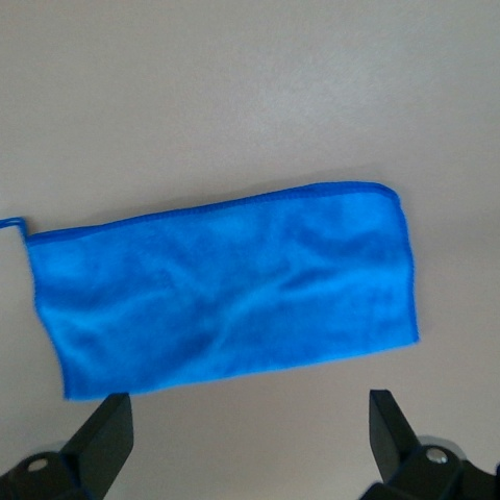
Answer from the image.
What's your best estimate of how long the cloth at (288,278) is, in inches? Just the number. 11.9
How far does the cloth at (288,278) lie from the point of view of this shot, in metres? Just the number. 0.322
